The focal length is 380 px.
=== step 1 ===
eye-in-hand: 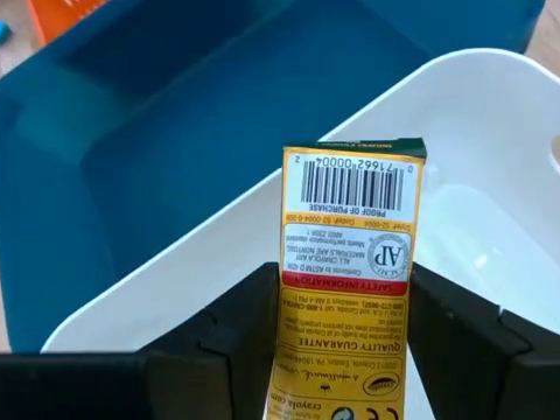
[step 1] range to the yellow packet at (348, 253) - 9.0 centimetres
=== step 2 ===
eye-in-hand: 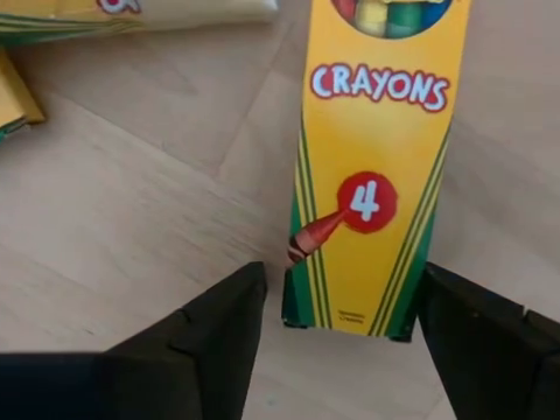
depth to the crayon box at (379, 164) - 8.2 centimetres
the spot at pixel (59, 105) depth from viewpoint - 10.2 centimetres
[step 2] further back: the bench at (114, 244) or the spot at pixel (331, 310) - the bench at (114, 244)
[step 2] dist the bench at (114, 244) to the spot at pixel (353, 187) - 6.9 centimetres
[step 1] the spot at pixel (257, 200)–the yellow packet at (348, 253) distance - 4.8 centimetres
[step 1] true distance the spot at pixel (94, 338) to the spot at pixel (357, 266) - 10.5 centimetres
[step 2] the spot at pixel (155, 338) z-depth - 6.3 centimetres
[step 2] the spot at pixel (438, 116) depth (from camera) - 7.9 centimetres
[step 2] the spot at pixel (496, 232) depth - 10.1 centimetres
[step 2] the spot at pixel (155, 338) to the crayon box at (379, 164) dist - 5.6 centimetres
